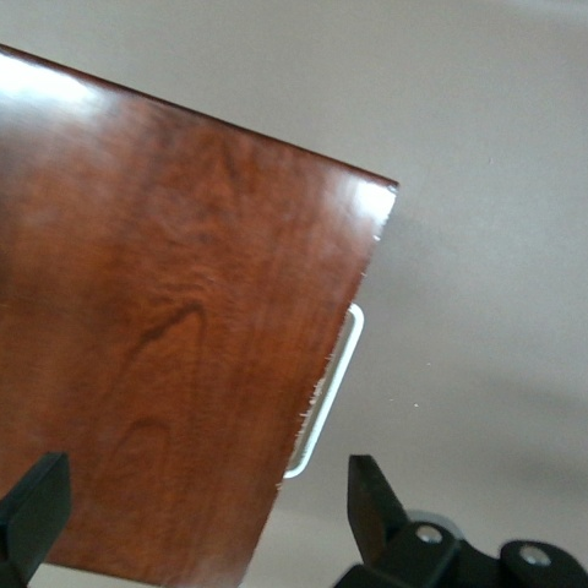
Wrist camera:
> Which direction and how far sideways to align the fingertips with the box at x=148, y=343 in centimetres? Leave out the unit. Use signs: + is right.
-4.9
> The box at x=148, y=343: how far in front of the fingers, along the direction the hand points in centimetres? Leave out the unit.
15.5
